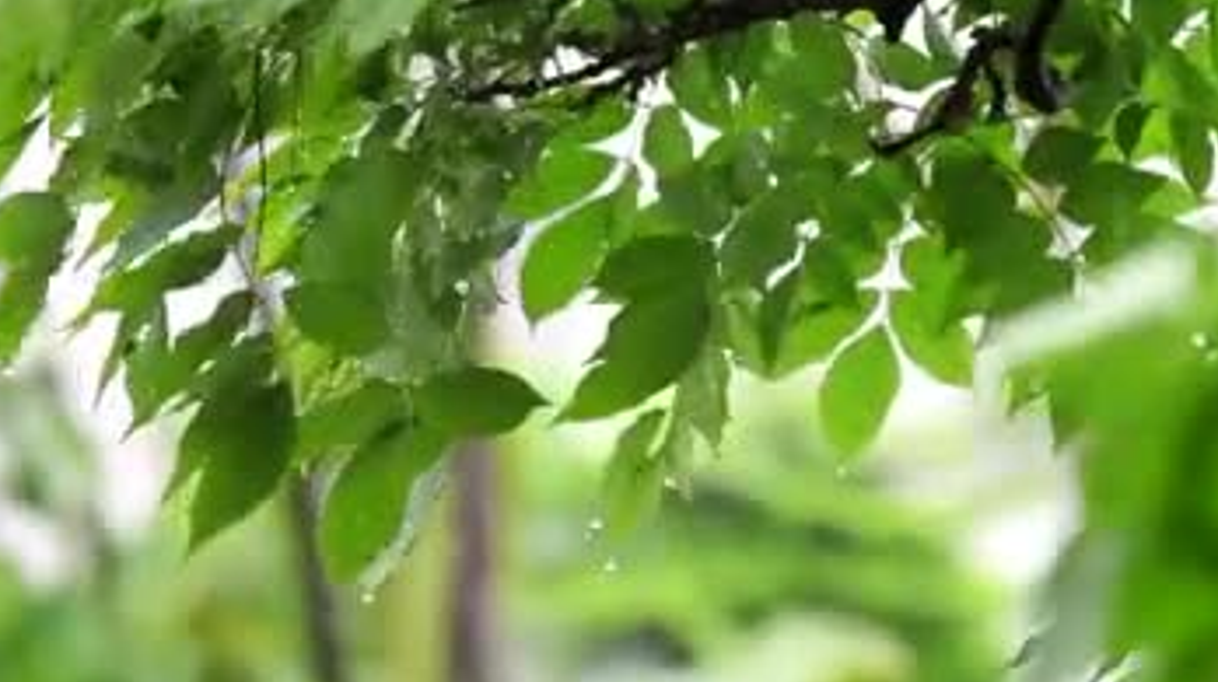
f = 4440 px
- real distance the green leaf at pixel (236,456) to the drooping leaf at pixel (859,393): 0.28 metres
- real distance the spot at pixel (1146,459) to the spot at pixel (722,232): 0.56 metres
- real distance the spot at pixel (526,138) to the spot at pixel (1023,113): 0.21 metres
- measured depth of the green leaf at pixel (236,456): 1.57 metres
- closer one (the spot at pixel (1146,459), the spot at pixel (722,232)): the spot at pixel (1146,459)
